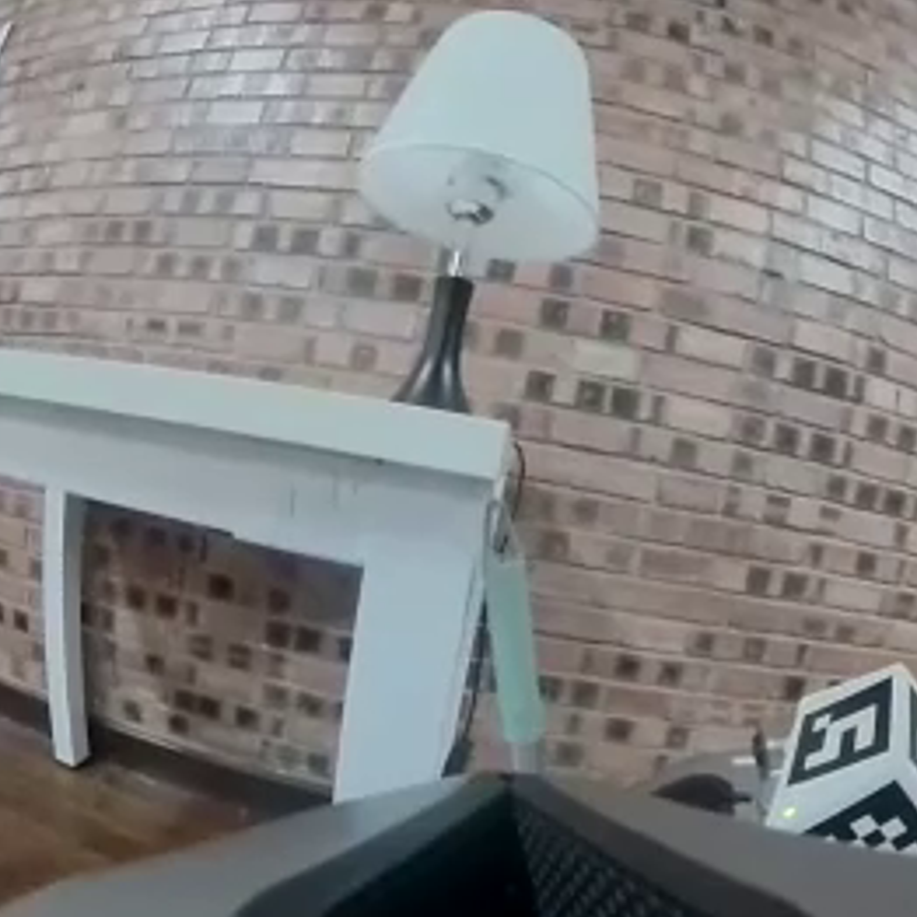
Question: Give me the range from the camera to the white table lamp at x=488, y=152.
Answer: It's 32.4 cm away.

